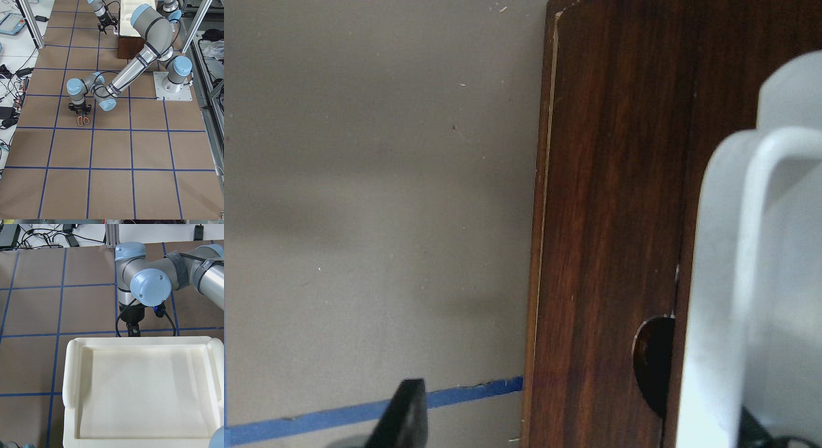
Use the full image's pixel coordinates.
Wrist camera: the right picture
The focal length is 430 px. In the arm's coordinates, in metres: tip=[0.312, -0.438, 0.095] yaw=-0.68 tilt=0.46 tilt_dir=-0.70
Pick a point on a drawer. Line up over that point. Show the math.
Drawer: at (616, 233)
Going straight down, the gripper lands at: (469, 310)
Error right in the image ≈ 0.044 m
Error up in the image ≈ 0.051 m
Image right, in the arm's axes = (cos(yaw), sin(yaw)) = (cos(-0.68), sin(-0.68)) = (0.778, -0.629)
Image up, in the arm's axes = (-sin(yaw), cos(yaw)) = (0.629, 0.778)
Move = error right * image right + error up * image up = 0.044 * (0.778, -0.629) + 0.051 * (0.629, 0.778) = (0.066, 0.012) m
Goal = tip + move = (0.312, -0.438) + (0.066, 0.012) = (0.378, -0.426) m
Length of the move = sqrt(0.066^2 + 0.012^2) = 0.067 m
Lined up to begin with (within 0.02 m)? 0.067 >= 0.02, so no
